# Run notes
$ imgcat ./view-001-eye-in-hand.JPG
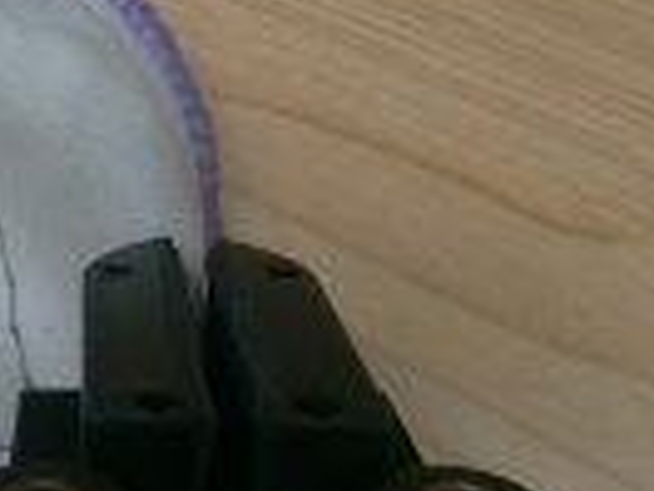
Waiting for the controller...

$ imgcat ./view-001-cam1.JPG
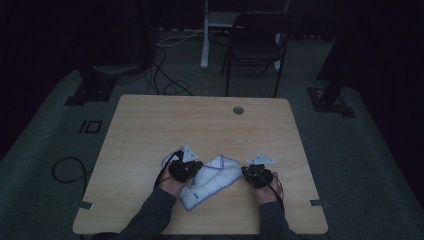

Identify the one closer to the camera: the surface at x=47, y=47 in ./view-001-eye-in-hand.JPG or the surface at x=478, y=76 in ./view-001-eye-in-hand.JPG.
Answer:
surface at x=47, y=47 in ./view-001-eye-in-hand.JPG
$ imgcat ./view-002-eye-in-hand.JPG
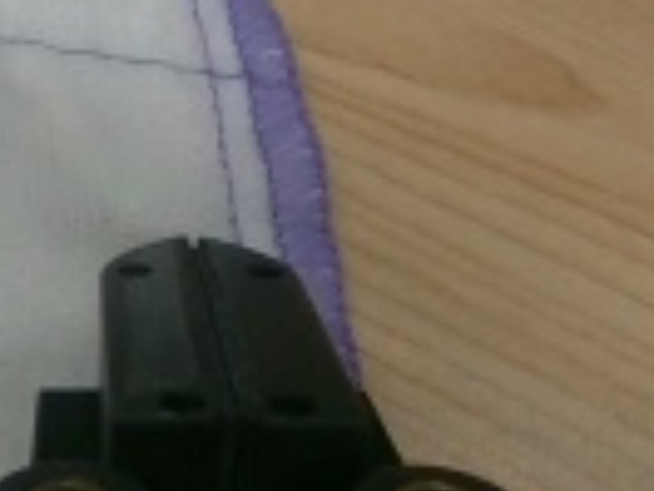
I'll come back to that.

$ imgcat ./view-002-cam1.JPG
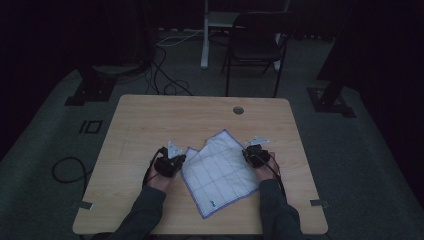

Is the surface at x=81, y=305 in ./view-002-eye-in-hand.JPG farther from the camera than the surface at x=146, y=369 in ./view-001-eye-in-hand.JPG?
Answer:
yes
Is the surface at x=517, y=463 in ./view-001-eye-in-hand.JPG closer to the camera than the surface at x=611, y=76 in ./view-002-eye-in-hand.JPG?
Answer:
yes
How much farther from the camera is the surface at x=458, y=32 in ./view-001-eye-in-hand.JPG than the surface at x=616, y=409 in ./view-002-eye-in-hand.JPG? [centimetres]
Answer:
2.2
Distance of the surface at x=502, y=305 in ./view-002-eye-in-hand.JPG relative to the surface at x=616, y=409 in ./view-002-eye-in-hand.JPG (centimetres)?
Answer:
1.6
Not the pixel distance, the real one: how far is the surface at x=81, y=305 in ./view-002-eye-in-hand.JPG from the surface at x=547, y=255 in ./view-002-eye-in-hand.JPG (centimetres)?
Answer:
5.6
